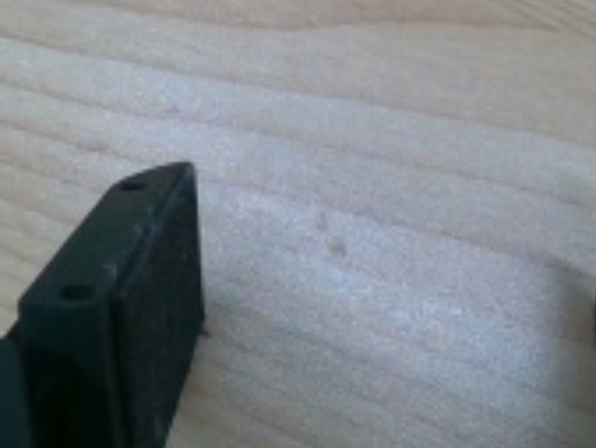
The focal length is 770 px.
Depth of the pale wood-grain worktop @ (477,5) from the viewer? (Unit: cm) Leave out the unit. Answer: 13.4
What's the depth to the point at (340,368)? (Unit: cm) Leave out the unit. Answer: 10.6
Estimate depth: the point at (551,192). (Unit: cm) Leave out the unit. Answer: 11.7
